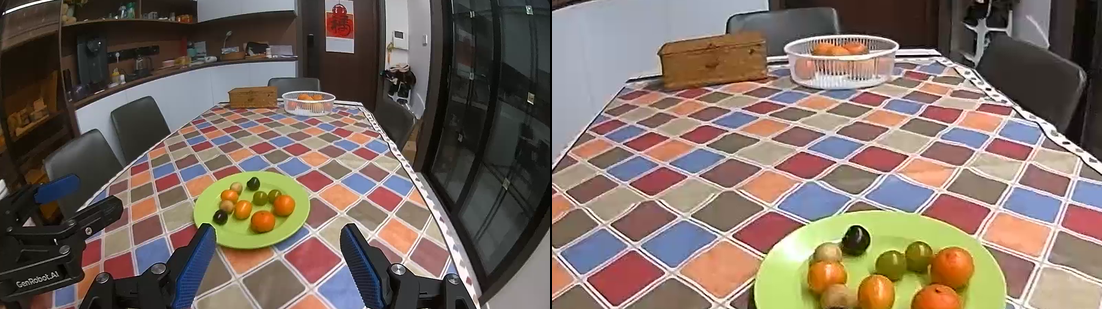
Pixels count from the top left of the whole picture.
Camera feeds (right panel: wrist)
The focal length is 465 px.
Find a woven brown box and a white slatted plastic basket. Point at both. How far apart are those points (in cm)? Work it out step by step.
Woven brown box: at (713, 61), depth ≈ 102.6 cm
White slatted plastic basket: at (841, 61), depth ≈ 94.5 cm
Gap across the image ≈ 29.7 cm
Depth gap = 102.6 - 94.5 = 8.1 cm
Straight-line distance = sqrt(gap across the image^2 + depth gap^2) = sqrt(29.7^2 + 8.1^2) = 30.8 cm
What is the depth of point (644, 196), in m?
0.591
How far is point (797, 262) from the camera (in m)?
0.436
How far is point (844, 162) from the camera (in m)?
0.654
